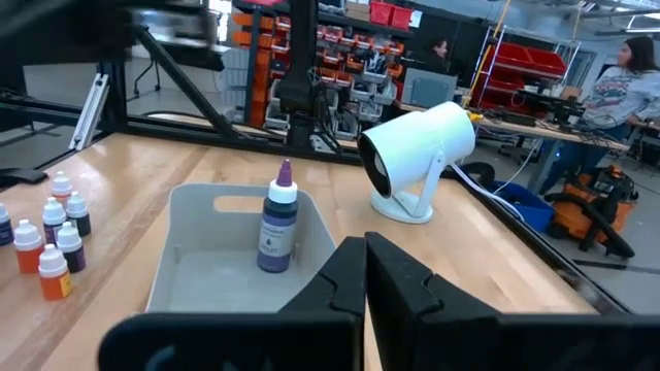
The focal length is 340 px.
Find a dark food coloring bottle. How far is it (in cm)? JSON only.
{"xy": [281, 204], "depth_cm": 31.9}
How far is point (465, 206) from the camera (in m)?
0.613
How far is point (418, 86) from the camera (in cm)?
215.2
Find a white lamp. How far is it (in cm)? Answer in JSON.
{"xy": [418, 143], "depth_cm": 46.5}
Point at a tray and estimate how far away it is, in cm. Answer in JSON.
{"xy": [211, 281], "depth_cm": 32.2}
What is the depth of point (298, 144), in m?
0.695
